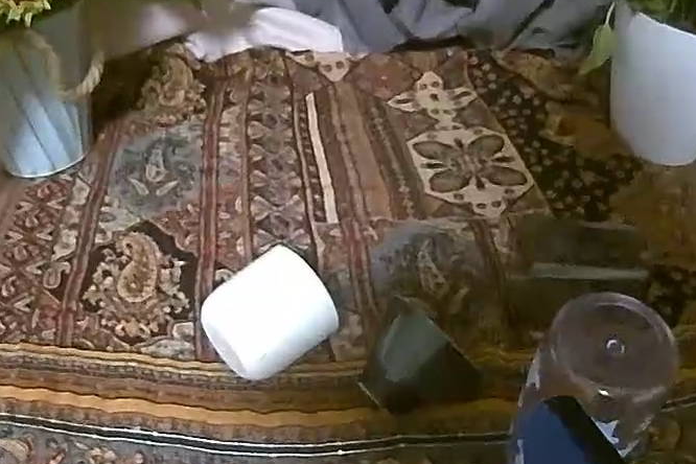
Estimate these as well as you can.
If someone viewed this photo upside down, would the sunflower vase @ (43, 134) look higher than the white cup @ (269, 312) to them?
A. no
B. yes
A
Splitting the image with a vertical line between the sunflower vase @ (43, 134) and the white cup @ (269, 312), is the white cup @ (269, 312) in the right or left part?
A. right
B. left
A
Suppose the picture is reflected across a vertical line. Would the sunflower vase @ (43, 134) then sit to the right or left of the white cup @ (269, 312)?
A. right
B. left
A
A horizontal line sweeps down the photo from the top edge. Which of the sunflower vase @ (43, 134) or the white cup @ (269, 312) does it touch first?
A. the sunflower vase
B. the white cup
A
If the white cup @ (269, 312) and the sunflower vase @ (43, 134) swapped places, would the white cup @ (269, 312) end up closer to the camera than it is now?
A. yes
B. no
B
